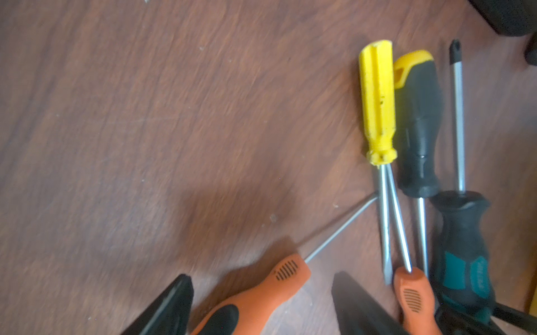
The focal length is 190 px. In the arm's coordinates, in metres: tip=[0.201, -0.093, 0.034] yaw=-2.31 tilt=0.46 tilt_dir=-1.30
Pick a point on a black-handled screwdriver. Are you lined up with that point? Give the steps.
Black-handled screwdriver: at (418, 92)
Where the gripper would land: (254, 251)
Error right in the picture: about 0.096 m
Error up in the picture: about 0.093 m
Picture right, in the arm's axes = (cos(yaw), sin(yaw)) = (cos(-2.31), sin(-2.31)) = (-0.674, -0.739)
Picture up, in the arm's axes = (-sin(yaw), cos(yaw)) = (0.739, -0.674)
Move = error right * picture right + error up * picture up = 0.096 * (-0.674, -0.739) + 0.093 * (0.739, -0.674) = (0.004, -0.134) m
Goal = tip + move = (0.201, -0.093) + (0.004, -0.134) = (0.205, -0.227) m
Distance to move = sqrt(0.004^2 + (-0.134)^2) = 0.134 m
Lined up (within 0.02 m)? 0.134 >= 0.02, so no
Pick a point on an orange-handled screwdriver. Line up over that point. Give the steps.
Orange-handled screwdriver: at (239, 316)
Where the gripper would land: (254, 251)
Error right in the picture: about -0.012 m
Error up in the picture: about -0.023 m
Picture right, in the arm's axes = (cos(yaw), sin(yaw)) = (cos(-2.31), sin(-2.31)) = (-0.674, -0.739)
Picture up, in the arm's axes = (-sin(yaw), cos(yaw)) = (0.739, -0.674)
Move = error right * picture right + error up * picture up = -0.012 * (-0.674, -0.739) + (-0.023) * (0.739, -0.674) = (-0.009, 0.024) m
Goal = tip + move = (0.201, -0.093) + (-0.009, 0.024) = (0.192, -0.069) m
Distance to move = sqrt((-0.009)^2 + 0.024^2) = 0.026 m
Lined up before the move (within 0.02 m)? 0.026 >= 0.02, so no
